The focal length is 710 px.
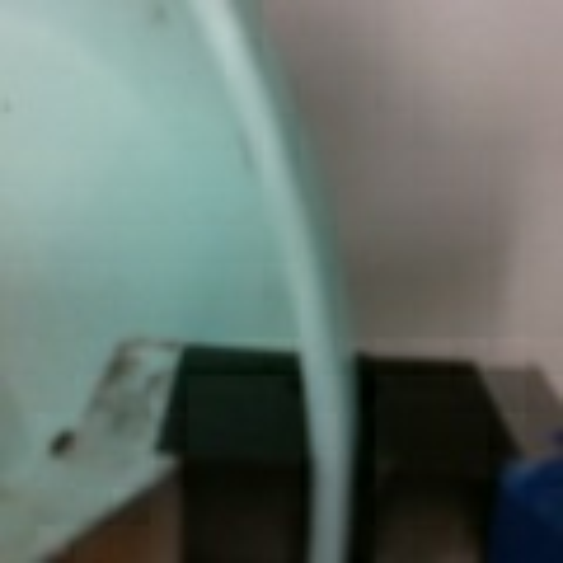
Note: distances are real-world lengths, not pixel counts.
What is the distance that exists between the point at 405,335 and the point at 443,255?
0.066 feet

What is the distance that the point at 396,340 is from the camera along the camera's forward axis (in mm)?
164

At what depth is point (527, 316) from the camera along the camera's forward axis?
0.165 metres

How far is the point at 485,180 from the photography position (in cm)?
15.7

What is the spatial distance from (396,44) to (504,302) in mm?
62

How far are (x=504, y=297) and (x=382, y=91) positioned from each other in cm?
5.4

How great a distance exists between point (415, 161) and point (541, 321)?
0.048 metres

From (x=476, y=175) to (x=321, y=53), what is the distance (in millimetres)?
42

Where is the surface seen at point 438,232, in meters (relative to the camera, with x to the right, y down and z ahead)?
(0.030, -0.016, 0.158)

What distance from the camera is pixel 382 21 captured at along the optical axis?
0.482ft

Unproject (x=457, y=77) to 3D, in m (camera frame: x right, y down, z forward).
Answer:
(0.032, -0.048, 0.152)

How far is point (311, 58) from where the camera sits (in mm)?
148

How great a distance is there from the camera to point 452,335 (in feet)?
0.539

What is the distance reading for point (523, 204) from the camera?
0.159 m

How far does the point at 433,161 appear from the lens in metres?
0.154

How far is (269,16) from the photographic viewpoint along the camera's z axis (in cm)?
14.8

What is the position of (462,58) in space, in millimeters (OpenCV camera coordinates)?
(33, -52, 151)
